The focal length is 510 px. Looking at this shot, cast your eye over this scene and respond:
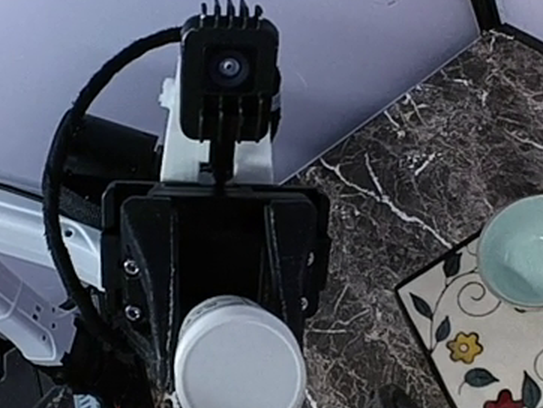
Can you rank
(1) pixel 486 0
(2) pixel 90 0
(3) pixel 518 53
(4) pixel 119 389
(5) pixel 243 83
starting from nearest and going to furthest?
(5) pixel 243 83 < (2) pixel 90 0 < (4) pixel 119 389 < (3) pixel 518 53 < (1) pixel 486 0

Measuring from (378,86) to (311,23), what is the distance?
0.533 ft

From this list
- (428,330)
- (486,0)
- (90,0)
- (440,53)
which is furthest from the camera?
(440,53)

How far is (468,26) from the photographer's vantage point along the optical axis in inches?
30.55

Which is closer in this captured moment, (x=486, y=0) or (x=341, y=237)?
(x=341, y=237)

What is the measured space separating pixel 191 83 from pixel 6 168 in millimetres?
548

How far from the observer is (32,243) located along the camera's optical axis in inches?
13.14

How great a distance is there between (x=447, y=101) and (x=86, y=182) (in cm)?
55.7

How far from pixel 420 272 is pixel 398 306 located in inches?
1.73

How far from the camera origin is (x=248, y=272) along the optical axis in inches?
8.59

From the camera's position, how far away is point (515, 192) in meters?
0.555

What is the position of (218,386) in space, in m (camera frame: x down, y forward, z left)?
(0.040, 0.107, 0.011)

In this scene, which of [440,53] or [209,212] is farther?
[440,53]

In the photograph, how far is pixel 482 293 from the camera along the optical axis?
0.498 m

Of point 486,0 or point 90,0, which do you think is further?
point 486,0

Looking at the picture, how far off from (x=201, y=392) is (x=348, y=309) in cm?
48.7

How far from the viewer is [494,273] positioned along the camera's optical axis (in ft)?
1.494

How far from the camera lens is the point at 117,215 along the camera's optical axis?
0.214 m

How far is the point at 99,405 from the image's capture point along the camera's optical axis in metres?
0.641

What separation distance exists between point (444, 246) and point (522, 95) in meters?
0.246

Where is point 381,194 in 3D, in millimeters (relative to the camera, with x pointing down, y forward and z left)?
(-11, 653, -142)

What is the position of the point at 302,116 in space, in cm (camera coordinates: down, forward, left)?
(-13.0, 75.7, -4.6)

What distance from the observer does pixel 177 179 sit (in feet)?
0.758
